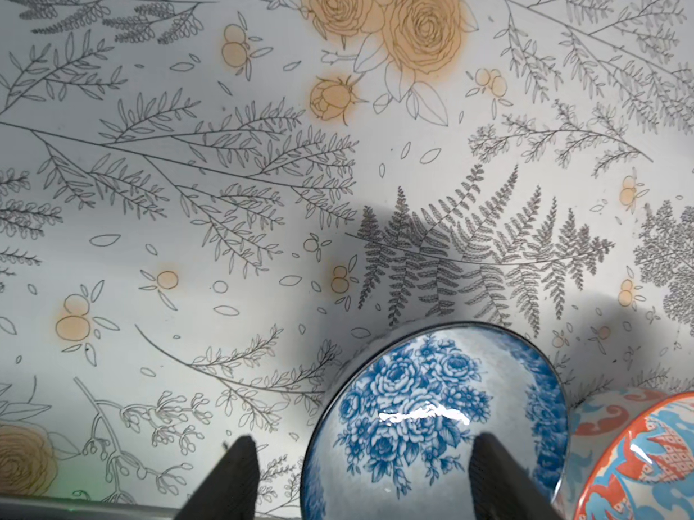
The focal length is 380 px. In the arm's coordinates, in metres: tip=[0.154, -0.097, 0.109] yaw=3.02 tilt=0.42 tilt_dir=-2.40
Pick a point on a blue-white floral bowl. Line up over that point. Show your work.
Blue-white floral bowl: at (435, 387)
Where the gripper would land: (305, 314)
Offset right in the image ≈ 0.066 m
Offset up in the image ≈ -0.041 m
Image right, in the arm's axes = (cos(yaw), sin(yaw)) = (cos(3.02), sin(3.02)) = (-0.993, 0.121)
Image up, in the arm's axes = (-sin(yaw), cos(yaw)) = (-0.121, -0.993)
Move = offset right × image right + offset up × image up = 0.066 × (-0.993, 0.121) + (-0.041) × (-0.121, -0.993) = (-0.061, 0.049) m
New position = tip + move = (0.154, -0.097) + (-0.061, 0.049) = (0.093, -0.048) m
Distance to move = √((-0.061)² + 0.049²) = 0.078 m
Lined up already (within 0.02 m)? 0.078 ≥ 0.02, so no
